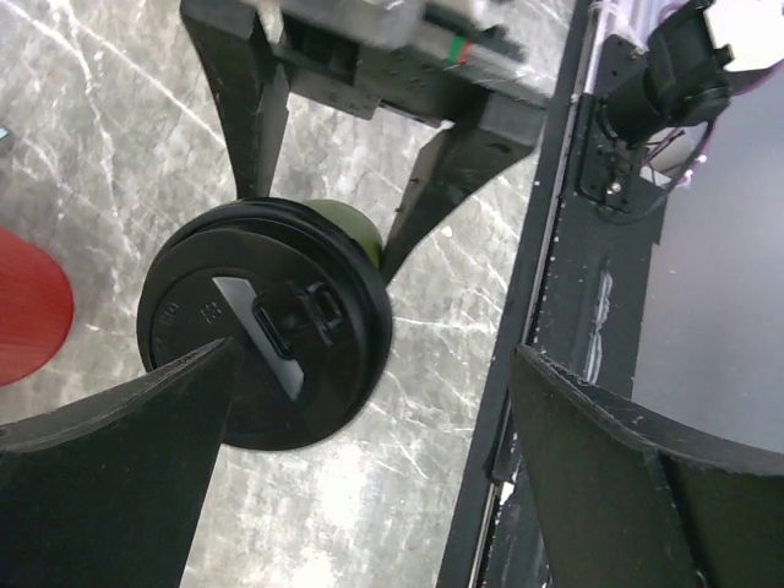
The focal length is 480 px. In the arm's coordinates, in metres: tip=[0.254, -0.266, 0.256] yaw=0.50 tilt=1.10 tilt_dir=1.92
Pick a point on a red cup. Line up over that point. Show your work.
Red cup: pixel (37, 297)
Where the gripper would land: (369, 354)
Gap right in the picture ≈ -0.163 m
Gap up in the picture ≈ 0.042 m
Picture right, in the arm's axes = (cos(yaw), sin(yaw)) = (cos(0.50), sin(0.50)) = (0.878, 0.479)
Picture up, in the arm's axes = (-sin(yaw), cos(yaw)) = (-0.479, 0.878)
Move = gap right * picture right + gap up * picture up = -0.163 * (0.878, 0.479) + 0.042 * (-0.479, 0.878) = (-0.163, -0.041) m
New position = tip + move = (0.254, -0.266) + (-0.163, -0.041) = (0.091, -0.307) m
Length of the move = sqrt((-0.163)^2 + (-0.041)^2) = 0.168 m
Lined up already (within 0.02 m)? 0.168 >= 0.02, so no
